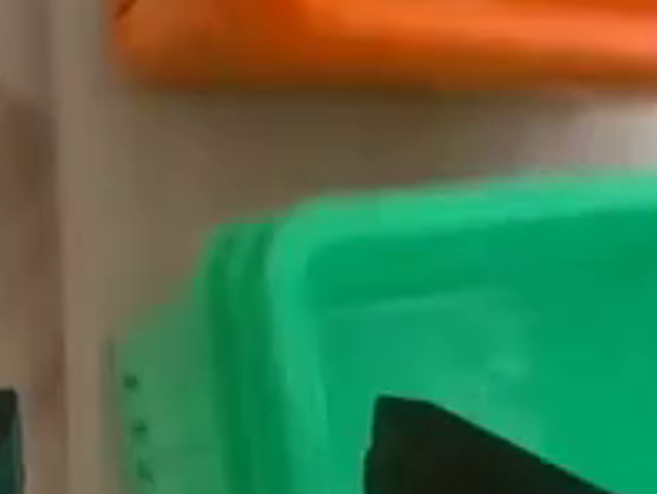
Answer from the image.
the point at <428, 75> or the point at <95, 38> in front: The point at <428, 75>.
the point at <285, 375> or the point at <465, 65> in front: The point at <285, 375>.
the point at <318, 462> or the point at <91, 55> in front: The point at <318, 462>.
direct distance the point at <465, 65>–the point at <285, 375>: 5 centimetres.
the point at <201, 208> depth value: 20 centimetres.
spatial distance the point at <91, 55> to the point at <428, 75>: 7 centimetres.
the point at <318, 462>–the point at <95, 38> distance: 10 centimetres.
